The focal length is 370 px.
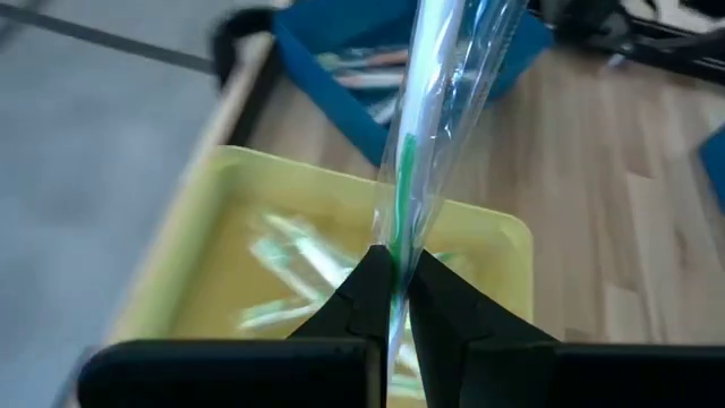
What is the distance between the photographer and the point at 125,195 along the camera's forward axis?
1.186m

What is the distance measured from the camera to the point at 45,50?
139.4cm

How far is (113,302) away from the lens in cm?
104.3

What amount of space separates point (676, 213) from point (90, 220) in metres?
1.410

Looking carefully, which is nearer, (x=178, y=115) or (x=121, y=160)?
(x=121, y=160)

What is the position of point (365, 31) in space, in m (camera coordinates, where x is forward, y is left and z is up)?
(0.450, -0.001, 0.217)

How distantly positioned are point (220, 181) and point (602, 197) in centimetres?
39.1

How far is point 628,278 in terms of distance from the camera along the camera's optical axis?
1.178 ft

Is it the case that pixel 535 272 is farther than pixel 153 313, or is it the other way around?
pixel 535 272

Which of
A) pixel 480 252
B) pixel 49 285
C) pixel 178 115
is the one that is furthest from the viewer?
pixel 178 115

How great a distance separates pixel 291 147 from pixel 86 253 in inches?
42.16

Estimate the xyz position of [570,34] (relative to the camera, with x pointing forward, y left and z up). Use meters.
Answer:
(0.504, -0.285, 0.239)

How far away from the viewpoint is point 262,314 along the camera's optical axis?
28.1 centimetres

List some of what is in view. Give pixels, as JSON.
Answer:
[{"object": "clear wrapper", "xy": [436, 126]}]

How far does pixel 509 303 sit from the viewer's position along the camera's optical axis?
28.0cm

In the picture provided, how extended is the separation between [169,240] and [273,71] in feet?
0.738

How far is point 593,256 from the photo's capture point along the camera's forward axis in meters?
0.363

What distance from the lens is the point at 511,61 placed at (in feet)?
1.322
